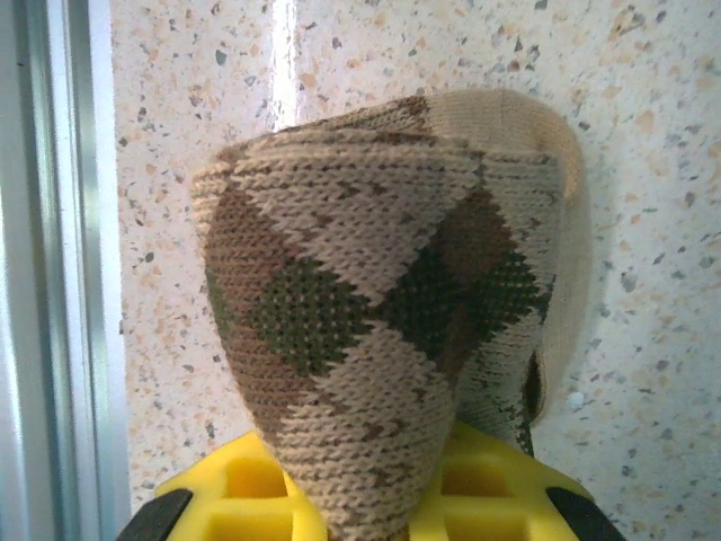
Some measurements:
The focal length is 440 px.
Input: Depth difference? the surface at (32, 405) vs. the argyle sock at (372, 304). Answer in centimetres. Answer in a sentence.
Output: That's about 10.0 centimeters.
Input: The aluminium rail at (56, 283) is how far from the camera (centimetres)? Tell me briefly.
Output: About 14.3 centimeters from the camera.
Input: how much further back is the surface at (76, 404) compared to the surface at (72, 140)
Answer in centimetres. Answer in a sentence.
Output: It's 2.0 centimeters farther away.
Input: Range to the surface at (469, 333) (centimetres)? Tell me briefly.
Output: 6.8 centimeters, roughly.
Input: Figure out whether the surface at (493, 81) or the surface at (284, 238) is nearer the camera. Answer in a sentence.
Output: It's the surface at (284, 238).
